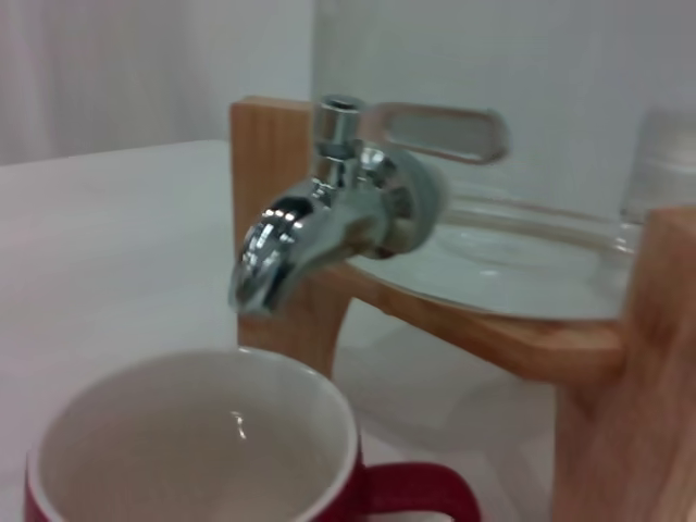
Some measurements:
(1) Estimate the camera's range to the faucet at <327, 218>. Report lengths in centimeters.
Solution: about 17.6 centimeters
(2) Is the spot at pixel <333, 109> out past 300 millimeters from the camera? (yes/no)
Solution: no
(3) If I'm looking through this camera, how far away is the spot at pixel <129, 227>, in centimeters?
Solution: about 50.8 centimeters
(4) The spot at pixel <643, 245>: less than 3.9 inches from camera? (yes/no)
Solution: no
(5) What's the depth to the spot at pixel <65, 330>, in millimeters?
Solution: about 377 millimeters
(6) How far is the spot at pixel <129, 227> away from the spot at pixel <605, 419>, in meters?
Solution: about 0.401 meters
